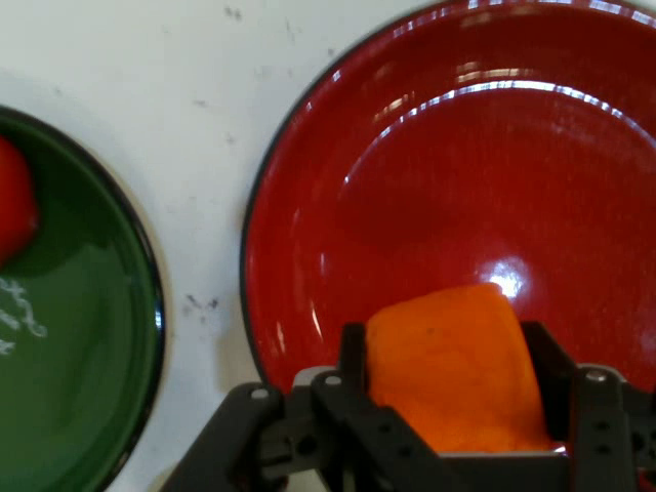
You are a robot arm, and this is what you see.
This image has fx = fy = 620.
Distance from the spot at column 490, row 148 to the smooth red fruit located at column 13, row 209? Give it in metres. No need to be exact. 0.22 metres
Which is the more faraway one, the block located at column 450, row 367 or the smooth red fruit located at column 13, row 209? The smooth red fruit
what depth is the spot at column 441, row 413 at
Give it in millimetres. 152 millimetres
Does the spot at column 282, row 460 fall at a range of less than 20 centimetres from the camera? Yep
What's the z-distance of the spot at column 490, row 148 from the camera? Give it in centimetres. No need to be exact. 30 centimetres
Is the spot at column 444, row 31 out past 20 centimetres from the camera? Yep
